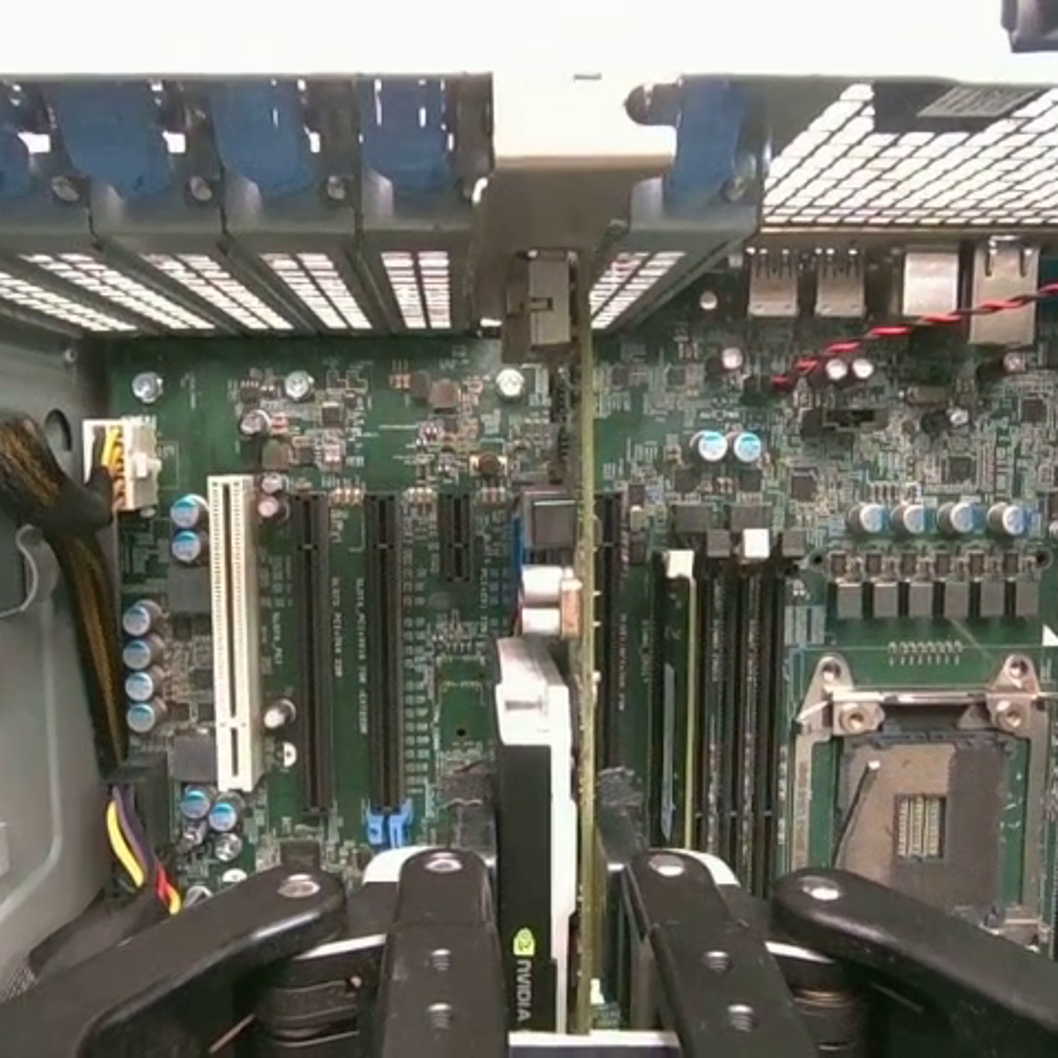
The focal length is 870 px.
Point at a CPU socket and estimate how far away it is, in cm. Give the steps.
Location: (918, 805)
Endpoints: (792, 787), (1043, 798)
Size in pixels = √((1043 − 792)² + (798 − 787)²) = 251 px
Physical size ≈ 7.6 cm
Distance from the camera = focal length × physical size / size in pixels = 870 × 7.6 / 251 = 26.3 cm
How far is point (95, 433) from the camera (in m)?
0.215
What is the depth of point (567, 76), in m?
0.092
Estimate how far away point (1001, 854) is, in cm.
25.7
